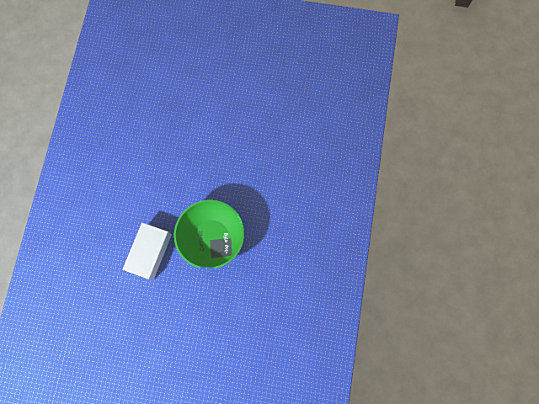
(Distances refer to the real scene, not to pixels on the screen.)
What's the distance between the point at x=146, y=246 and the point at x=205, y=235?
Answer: Approx. 0.134 m
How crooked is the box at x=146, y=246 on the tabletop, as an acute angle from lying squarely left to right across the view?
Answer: Approx. 71°
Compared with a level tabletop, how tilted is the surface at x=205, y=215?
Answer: Approx. 39°
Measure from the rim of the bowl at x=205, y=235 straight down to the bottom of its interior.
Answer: Approx. 0.047 m
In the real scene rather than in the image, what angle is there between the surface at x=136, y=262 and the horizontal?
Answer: Approx. 0°
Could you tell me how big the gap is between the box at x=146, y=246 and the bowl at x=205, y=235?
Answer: Approx. 0.018 m
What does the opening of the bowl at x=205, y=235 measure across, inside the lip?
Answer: Approx. 0.147 m
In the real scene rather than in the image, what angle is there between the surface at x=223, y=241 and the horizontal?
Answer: Approx. 1°
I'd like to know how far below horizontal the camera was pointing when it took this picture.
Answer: Approx. 77°
